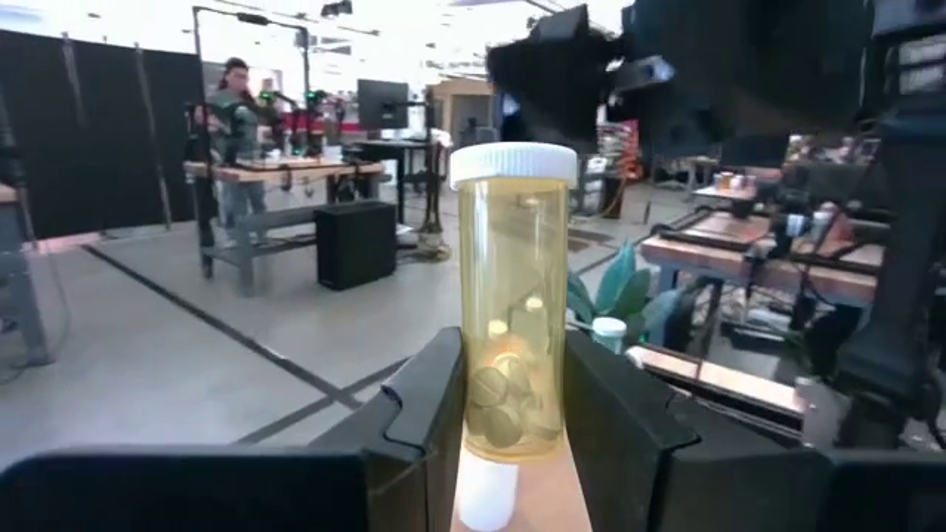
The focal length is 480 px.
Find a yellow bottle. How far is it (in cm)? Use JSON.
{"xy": [513, 178], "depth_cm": 9.4}
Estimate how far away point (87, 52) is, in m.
3.998
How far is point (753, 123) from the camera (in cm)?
19.2
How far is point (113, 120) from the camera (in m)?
4.166
